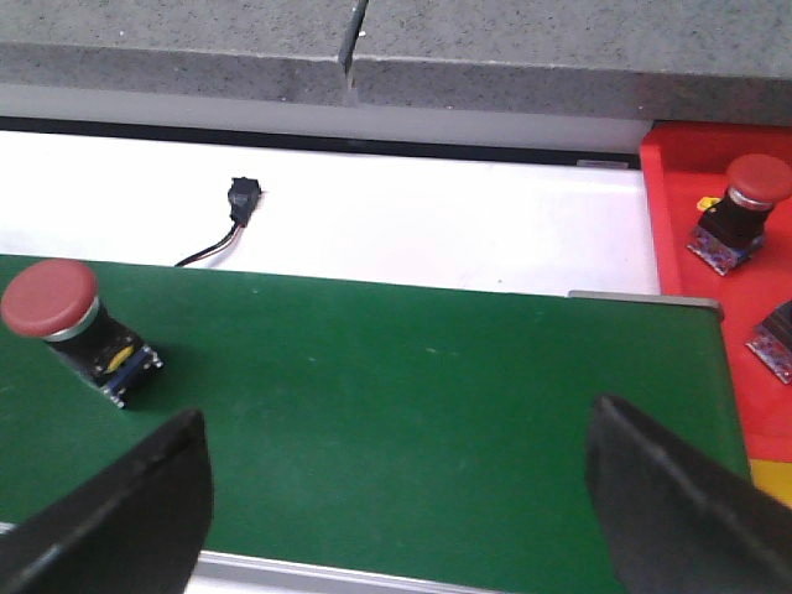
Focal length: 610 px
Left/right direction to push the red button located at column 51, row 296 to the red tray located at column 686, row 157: right.
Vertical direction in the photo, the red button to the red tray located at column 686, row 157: up.
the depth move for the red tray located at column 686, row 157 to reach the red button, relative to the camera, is closer
